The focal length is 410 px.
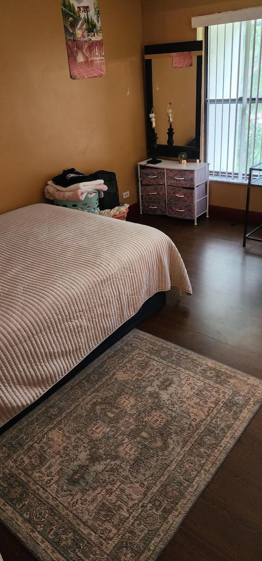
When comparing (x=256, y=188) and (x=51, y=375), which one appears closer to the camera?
(x=51, y=375)

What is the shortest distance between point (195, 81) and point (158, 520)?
385cm

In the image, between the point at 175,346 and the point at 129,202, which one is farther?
the point at 129,202

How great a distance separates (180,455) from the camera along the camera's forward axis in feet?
6.00

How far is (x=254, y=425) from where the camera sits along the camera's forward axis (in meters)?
1.95

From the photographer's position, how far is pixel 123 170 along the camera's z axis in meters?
4.51

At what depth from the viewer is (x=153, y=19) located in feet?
13.6

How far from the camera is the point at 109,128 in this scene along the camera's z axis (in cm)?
418

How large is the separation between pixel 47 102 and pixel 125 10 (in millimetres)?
1436

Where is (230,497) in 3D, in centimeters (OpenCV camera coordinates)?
(40, 88, 165)

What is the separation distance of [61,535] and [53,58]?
11.3ft

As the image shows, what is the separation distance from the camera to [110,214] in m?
3.82

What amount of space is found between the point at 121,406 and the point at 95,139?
286cm

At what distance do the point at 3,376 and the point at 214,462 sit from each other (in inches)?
39.7

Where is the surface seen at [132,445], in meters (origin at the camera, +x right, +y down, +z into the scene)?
(0.01, 0.76, 1.89)

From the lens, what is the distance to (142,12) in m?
4.19

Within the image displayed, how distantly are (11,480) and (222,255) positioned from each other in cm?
250

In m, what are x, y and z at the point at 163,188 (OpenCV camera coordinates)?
(0.35, -0.99, 4.37)

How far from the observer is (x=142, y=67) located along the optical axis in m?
4.38

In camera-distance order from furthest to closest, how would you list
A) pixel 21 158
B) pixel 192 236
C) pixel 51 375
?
pixel 192 236, pixel 21 158, pixel 51 375

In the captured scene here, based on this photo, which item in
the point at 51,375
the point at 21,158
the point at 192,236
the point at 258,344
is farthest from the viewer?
the point at 192,236

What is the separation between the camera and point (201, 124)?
420 centimetres

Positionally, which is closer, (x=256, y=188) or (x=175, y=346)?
(x=175, y=346)
